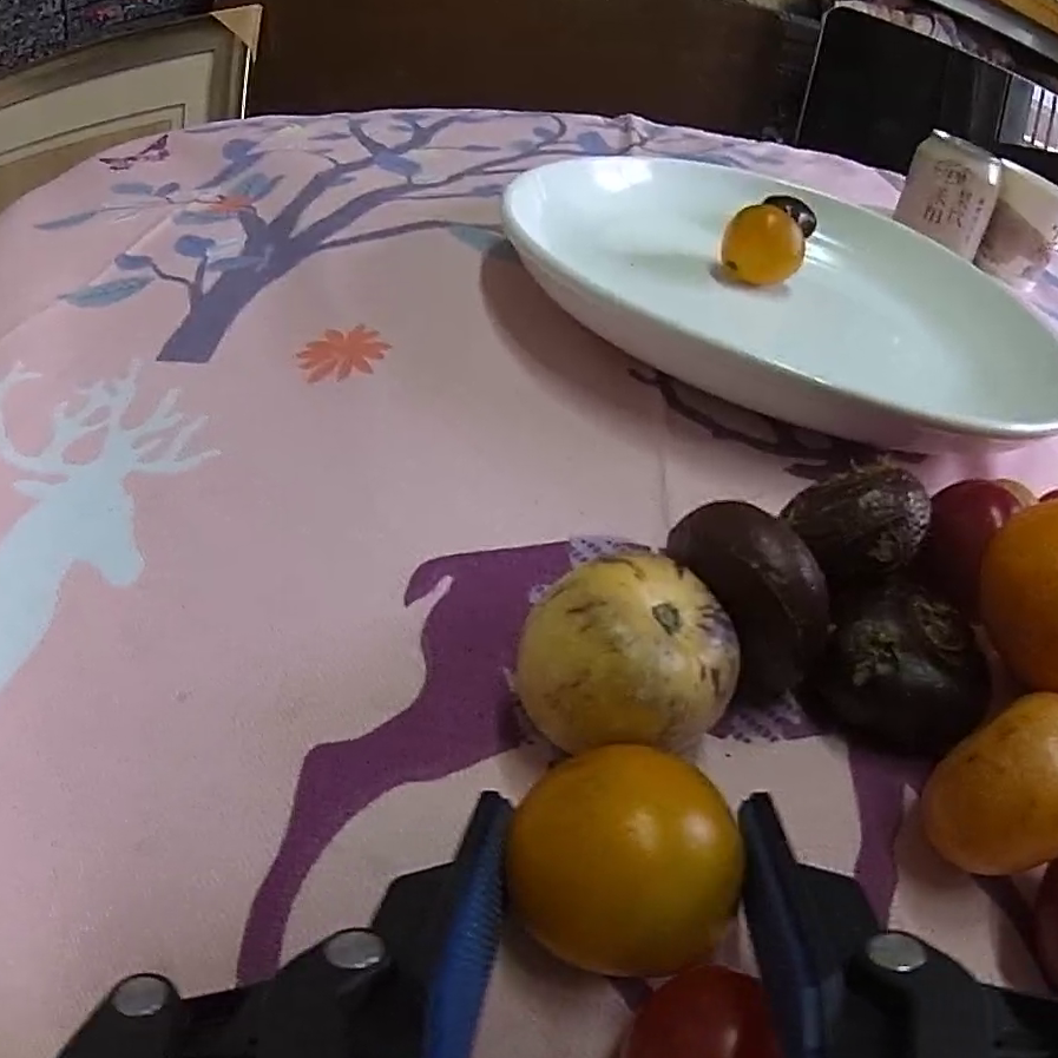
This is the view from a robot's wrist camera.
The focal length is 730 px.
### Which is the more distant of the smooth yellow-orange fruit @ (623, 858) and the wide white plate?
wide white plate

### How far apart, point to point, are the smooth yellow-orange fruit @ (623, 858) and the wide white plate @ (885, 341) in millimeters? Roughly is fine. Digits only.
274

### The smooth yellow-orange fruit @ (623, 858): how wide in millimeters? Roughly is fine. Digits only.
36

